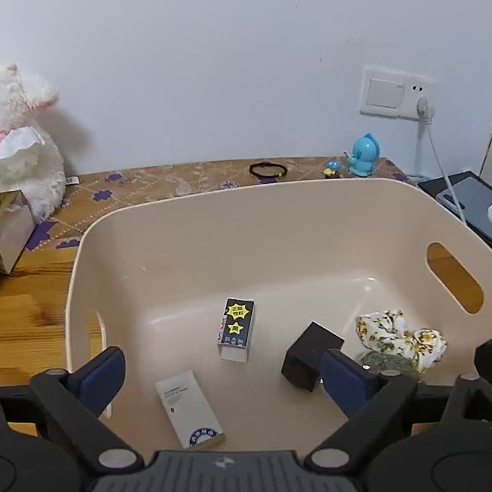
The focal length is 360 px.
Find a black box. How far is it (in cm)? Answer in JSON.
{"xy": [308, 354], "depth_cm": 26.7}
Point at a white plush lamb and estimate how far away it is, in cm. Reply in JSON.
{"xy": [10, 129], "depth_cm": 39.1}
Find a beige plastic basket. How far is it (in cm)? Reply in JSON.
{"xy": [321, 202], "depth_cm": 31.2}
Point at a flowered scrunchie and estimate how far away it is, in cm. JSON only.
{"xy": [401, 335], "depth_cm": 29.1}
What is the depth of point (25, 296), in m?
0.357
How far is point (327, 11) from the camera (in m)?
0.453
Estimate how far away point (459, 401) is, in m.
0.073
